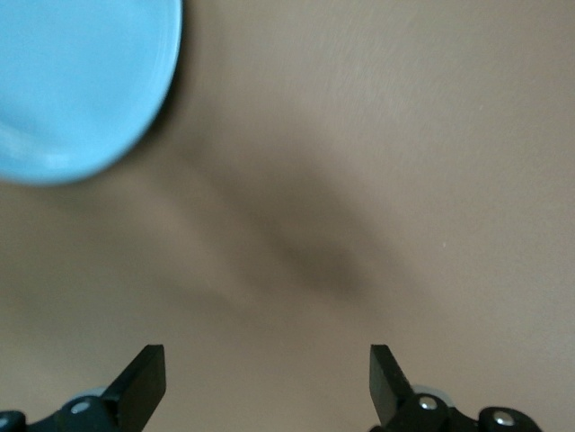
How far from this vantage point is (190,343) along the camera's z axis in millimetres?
269

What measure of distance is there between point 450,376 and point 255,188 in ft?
0.661

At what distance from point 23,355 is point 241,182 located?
0.239m

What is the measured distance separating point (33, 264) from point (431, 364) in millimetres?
308

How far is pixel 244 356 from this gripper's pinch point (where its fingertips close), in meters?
0.116

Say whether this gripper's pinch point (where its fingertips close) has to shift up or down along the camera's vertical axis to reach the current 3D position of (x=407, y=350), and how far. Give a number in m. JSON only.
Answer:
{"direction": "down", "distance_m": 0.034}

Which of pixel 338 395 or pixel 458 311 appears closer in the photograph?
pixel 458 311

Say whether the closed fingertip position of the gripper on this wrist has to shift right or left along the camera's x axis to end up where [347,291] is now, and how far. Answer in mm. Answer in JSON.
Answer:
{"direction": "right", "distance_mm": 51}

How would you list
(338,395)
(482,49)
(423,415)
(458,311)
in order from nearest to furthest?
(423,415)
(482,49)
(458,311)
(338,395)

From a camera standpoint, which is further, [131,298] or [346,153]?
[131,298]

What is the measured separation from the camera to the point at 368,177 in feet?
0.732

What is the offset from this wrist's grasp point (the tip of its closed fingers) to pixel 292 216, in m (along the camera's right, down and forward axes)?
(0.012, -0.065, 0.070)

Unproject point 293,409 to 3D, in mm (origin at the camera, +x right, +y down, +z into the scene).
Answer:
(2, 152, 279)

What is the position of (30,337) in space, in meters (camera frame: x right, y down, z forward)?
(-0.210, 0.095, 0.279)

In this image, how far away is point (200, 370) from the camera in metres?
0.276

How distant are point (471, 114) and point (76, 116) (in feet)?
0.799

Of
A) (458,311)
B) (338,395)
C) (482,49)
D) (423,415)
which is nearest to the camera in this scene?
(423,415)

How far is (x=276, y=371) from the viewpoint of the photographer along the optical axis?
27.0 cm

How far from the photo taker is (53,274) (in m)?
0.261

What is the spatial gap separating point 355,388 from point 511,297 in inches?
5.19

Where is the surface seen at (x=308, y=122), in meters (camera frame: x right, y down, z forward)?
(0.011, -0.060, 0.217)

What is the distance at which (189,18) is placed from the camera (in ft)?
0.673

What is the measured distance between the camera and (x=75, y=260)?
0.256 metres

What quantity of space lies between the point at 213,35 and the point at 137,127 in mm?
71

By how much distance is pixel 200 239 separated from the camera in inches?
9.61

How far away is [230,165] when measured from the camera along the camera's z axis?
22.8 cm
